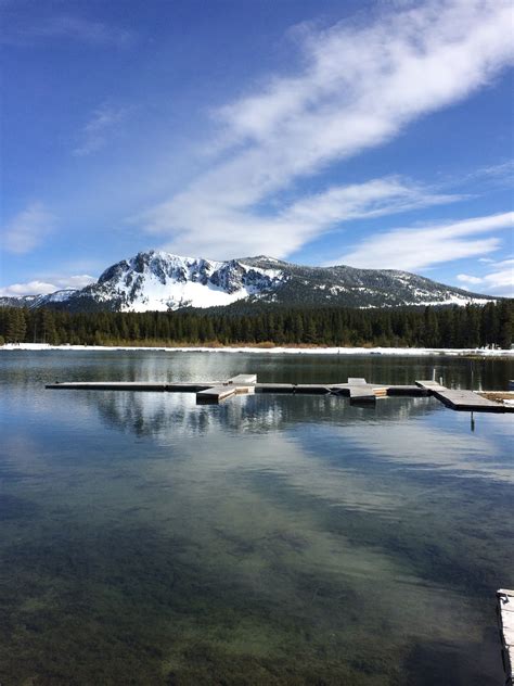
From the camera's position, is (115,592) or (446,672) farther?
(115,592)

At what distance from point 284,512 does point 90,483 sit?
5.82 m

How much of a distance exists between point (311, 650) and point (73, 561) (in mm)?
4832

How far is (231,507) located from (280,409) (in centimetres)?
1790

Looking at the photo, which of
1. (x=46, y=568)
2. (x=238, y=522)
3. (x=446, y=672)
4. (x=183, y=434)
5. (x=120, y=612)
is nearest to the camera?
(x=446, y=672)

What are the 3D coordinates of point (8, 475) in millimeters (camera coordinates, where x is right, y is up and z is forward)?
(-7335, -3915, 15523)

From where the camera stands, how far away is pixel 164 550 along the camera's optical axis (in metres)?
10.1

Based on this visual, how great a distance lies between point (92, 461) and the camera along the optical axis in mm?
17266

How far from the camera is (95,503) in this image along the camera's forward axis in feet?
42.4

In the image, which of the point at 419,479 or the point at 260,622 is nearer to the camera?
the point at 260,622

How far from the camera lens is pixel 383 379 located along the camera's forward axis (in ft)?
166

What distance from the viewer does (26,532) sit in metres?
11.0

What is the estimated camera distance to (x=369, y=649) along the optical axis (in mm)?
7121

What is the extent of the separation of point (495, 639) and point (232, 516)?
6.05 meters

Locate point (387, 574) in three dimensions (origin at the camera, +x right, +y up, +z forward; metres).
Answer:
(2.27, -4.02, 9.16)

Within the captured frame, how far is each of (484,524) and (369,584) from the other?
4097 millimetres

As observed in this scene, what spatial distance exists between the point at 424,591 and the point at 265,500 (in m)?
5.13

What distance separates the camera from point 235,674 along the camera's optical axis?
658 cm

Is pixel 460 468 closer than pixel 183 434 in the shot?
Yes

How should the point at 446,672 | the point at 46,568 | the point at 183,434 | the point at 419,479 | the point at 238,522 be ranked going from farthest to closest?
the point at 183,434
the point at 419,479
the point at 238,522
the point at 46,568
the point at 446,672

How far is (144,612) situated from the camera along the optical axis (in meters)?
7.92

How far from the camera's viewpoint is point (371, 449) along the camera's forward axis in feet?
63.4

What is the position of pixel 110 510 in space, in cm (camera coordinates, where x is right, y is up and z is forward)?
(-345, -394, 1238)
